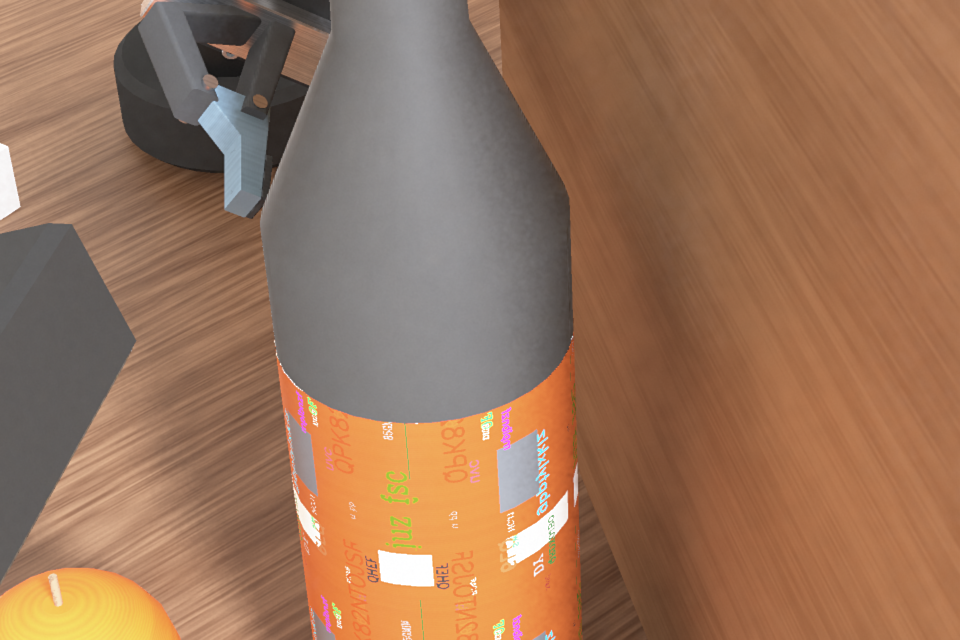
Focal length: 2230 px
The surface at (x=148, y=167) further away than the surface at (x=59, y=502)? yes
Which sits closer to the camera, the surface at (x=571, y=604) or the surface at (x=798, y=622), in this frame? the surface at (x=798, y=622)
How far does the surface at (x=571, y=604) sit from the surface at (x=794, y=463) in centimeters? 12.9cm
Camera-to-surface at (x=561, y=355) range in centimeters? 55.2cm
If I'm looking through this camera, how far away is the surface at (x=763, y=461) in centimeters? 51.7cm
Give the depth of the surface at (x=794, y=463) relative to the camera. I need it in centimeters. 49.2cm
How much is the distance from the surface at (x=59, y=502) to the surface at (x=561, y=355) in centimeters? 26.0cm
